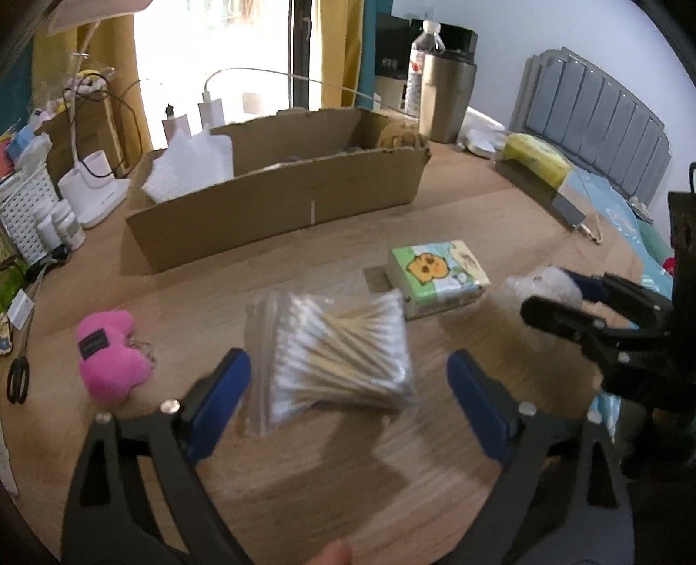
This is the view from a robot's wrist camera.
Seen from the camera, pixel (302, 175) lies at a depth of 18 cm.
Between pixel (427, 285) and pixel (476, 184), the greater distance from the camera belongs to pixel (476, 184).
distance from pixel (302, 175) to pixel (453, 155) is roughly 29 cm
